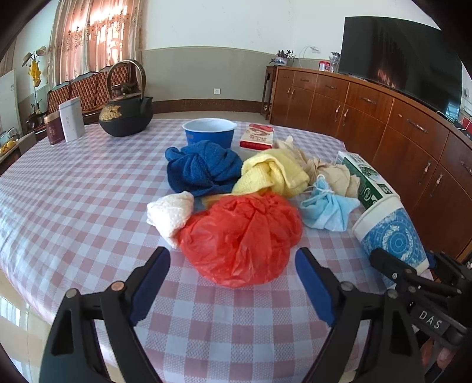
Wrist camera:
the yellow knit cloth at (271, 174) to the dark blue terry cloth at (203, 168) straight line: 0.08 meters.
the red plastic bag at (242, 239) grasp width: 0.07 meters.
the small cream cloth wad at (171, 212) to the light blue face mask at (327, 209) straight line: 0.15 meters.
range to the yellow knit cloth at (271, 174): 0.17 meters.
